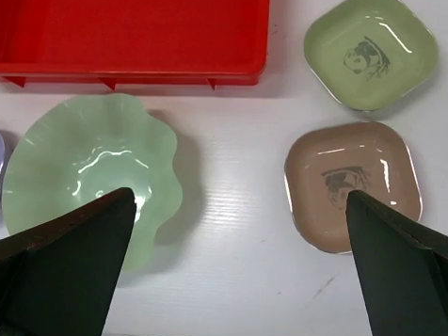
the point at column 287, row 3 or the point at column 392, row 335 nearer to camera The point at column 392, row 335.
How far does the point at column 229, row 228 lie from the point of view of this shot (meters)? 0.46 metres.
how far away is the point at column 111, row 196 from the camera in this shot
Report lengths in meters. 0.13 metres.
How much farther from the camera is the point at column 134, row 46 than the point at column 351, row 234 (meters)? 0.40 metres.
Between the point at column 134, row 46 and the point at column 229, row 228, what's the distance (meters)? 0.29 metres.
